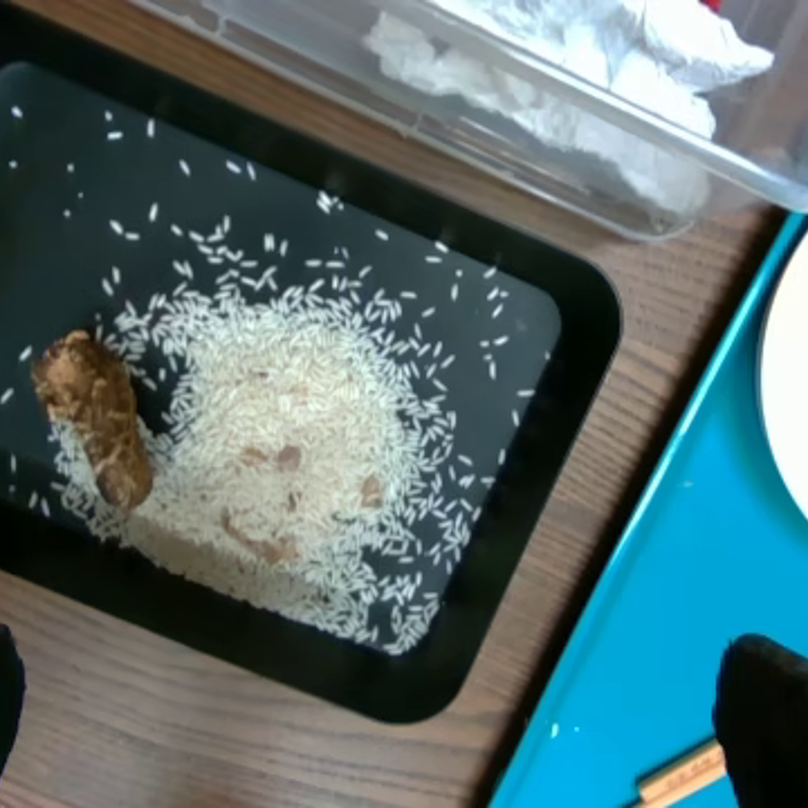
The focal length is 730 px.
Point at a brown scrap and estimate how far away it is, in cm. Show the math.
Location: (79, 373)
Edge pixels: (56, 345), (151, 488)
Size in the image = √((151 − 56)² + (488 − 345)²) = 172 px
Physical size ≈ 6.5 cm
Depth = focal length × physical size / size in the image = 730 × 6.5 / 172 = 27.6 cm
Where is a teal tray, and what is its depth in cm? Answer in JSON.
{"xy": [726, 571], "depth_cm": 30.9}
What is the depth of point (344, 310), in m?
0.29
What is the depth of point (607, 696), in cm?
31.3
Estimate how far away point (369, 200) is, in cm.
28.6
